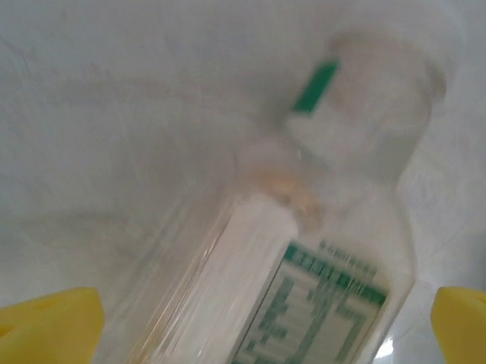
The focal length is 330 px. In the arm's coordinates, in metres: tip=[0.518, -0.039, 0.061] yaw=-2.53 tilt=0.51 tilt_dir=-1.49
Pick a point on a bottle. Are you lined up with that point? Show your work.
Bottle: at (336, 229)
Where the gripper would land: (240, 268)
Error right in the picture ≈ 0.041 m
Error up in the picture ≈ 0.013 m
Picture right, in the arm's axes = (cos(yaw), sin(yaw)) = (cos(-2.53), sin(-2.53)) = (-0.819, -0.574)
Picture up, in the arm's axes = (-sin(yaw), cos(yaw)) = (0.574, -0.819)
Move = error right × picture right + error up × picture up = 0.041 × (-0.819, -0.574) + 0.013 × (0.574, -0.819) = (-0.026, -0.034) m
New position = tip + move = (0.518, -0.039) + (-0.026, -0.034) = (0.492, -0.073) m
Length of the move = √((-0.026)² + (-0.034)²) = 0.043 m
Lined up (within 0.02 m)? 0.043 ≥ 0.02, so no
